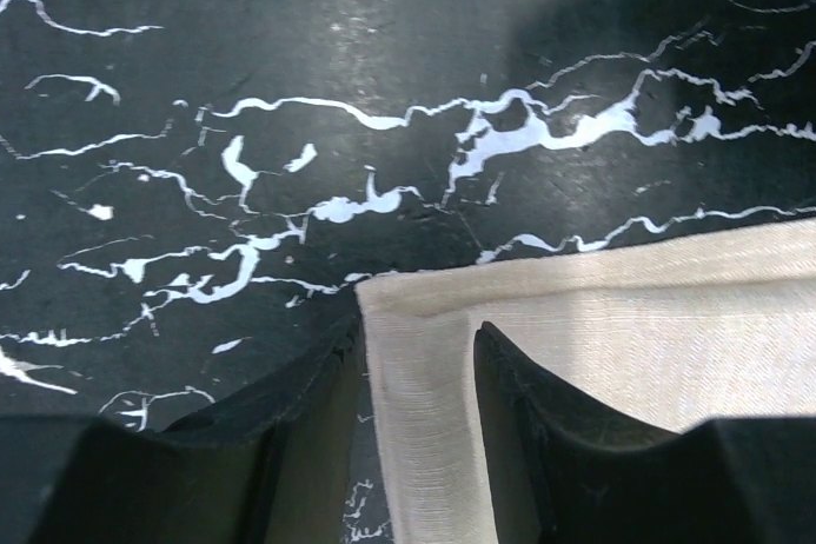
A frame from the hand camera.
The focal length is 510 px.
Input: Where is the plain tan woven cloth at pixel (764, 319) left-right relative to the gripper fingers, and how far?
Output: 11.3 centimetres right
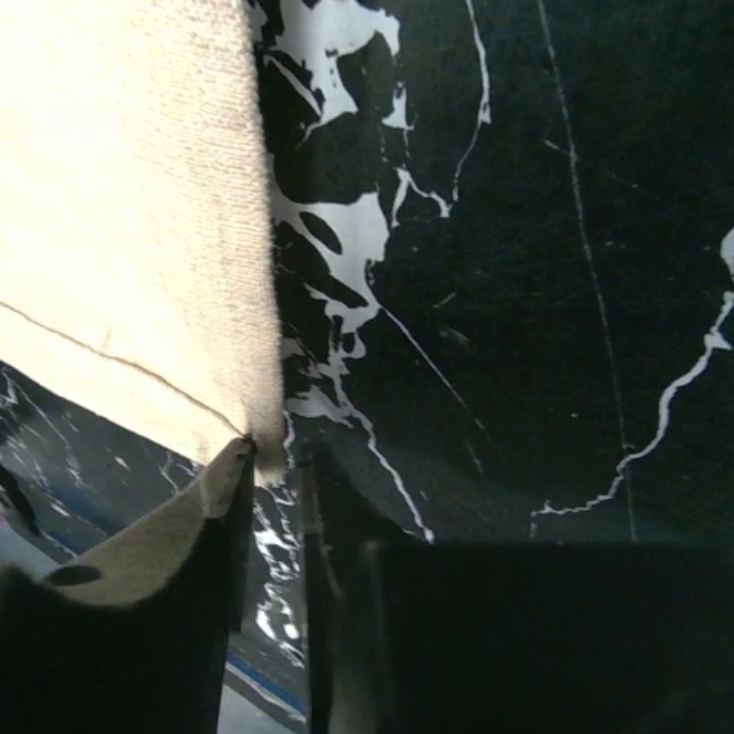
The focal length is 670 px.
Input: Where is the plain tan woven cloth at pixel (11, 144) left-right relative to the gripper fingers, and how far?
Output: 5.9 centimetres left
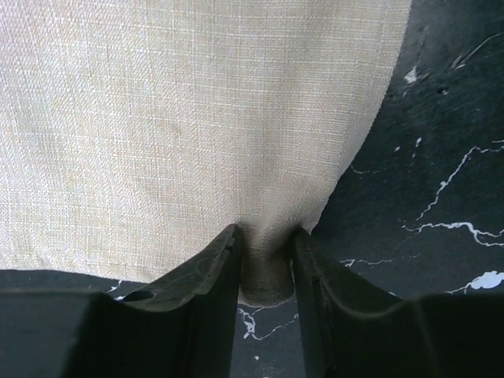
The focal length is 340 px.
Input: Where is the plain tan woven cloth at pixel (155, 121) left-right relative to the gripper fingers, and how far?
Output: 4.4 centimetres left
